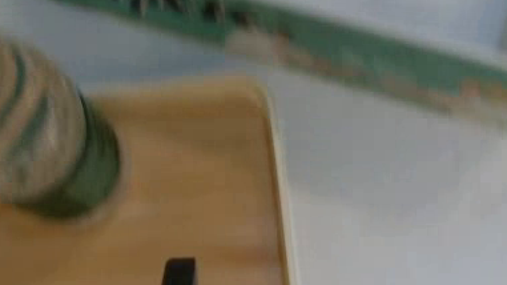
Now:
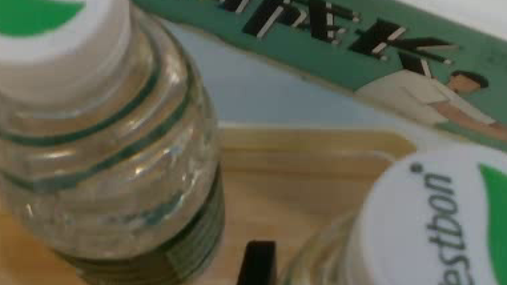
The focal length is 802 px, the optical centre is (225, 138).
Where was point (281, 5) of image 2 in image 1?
out of view
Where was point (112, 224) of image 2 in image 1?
[11, 174]
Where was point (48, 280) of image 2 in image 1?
[12, 216]
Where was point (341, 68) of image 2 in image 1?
[204, 31]
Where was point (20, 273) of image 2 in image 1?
out of view
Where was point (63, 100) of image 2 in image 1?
out of view
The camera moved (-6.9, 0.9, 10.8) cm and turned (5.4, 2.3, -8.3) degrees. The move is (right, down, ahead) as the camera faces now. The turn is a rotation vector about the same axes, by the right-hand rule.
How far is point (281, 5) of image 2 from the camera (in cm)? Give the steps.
Same point in image 1: out of view, so can't triangulate
Depth ≈ 30.0 cm
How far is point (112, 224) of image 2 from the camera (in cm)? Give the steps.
Same point in image 1: (11, 174)
Lens distortion: small
Corrected for the turn = (11, 174) rotated by (-5.4, -2.3, 8.3) degrees = (-34, 217)
Disparity in x = -34 − 112 = -146 px
Pixels from centre = -34 − 225 = -259 px
Depth = (focal length × move right − pixels from centre × move ahead) ÷ disparity = (802 × (-6.9) − (-259) × 10.8) ÷ (-146) = (-5533.8 − (-2797.2)) ÷ (-146) = -2736.6 ÷ (-146) = 18.7 cm
